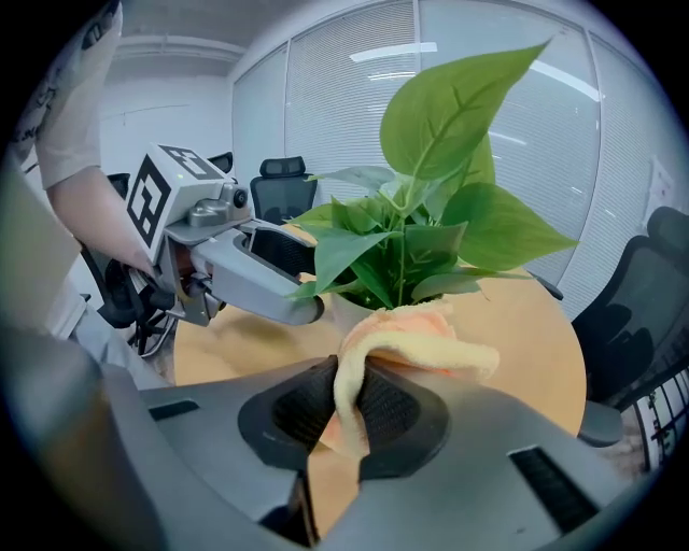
true distance the point at (x=388, y=342) to the peach cloth at (x=413, y=339): 16 mm
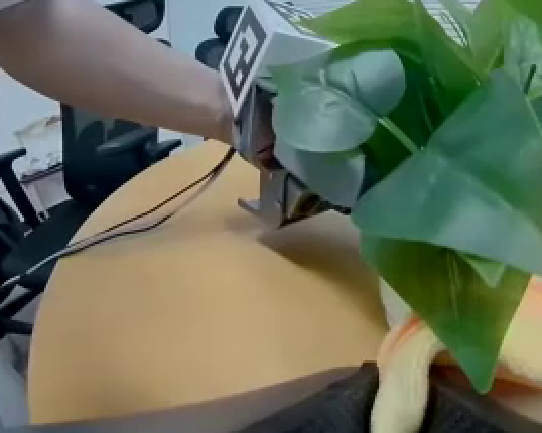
true distance the point at (x=186, y=291) to the point at (x=283, y=176): 134 mm
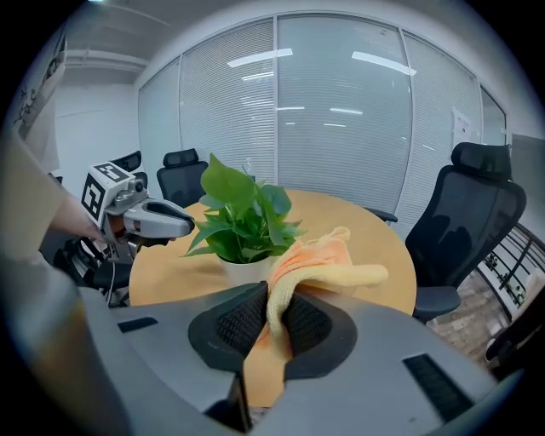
true distance the point at (x=192, y=302) to the point at (x=365, y=225): 596 mm
